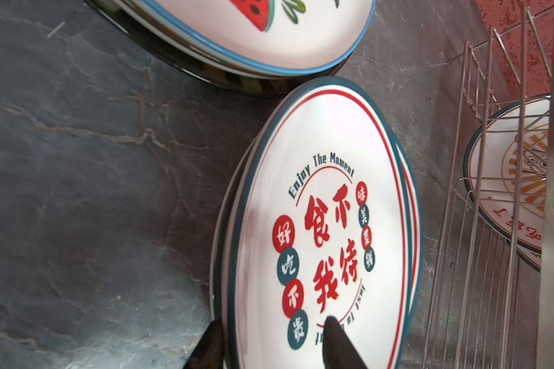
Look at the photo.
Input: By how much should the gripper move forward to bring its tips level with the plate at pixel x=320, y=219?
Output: Close to 88 mm.
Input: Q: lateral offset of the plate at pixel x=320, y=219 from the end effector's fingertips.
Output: Approximately 33 mm to the right.
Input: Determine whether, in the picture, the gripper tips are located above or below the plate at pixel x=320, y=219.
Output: The gripper tips appear below the plate at pixel x=320, y=219 in the picture.
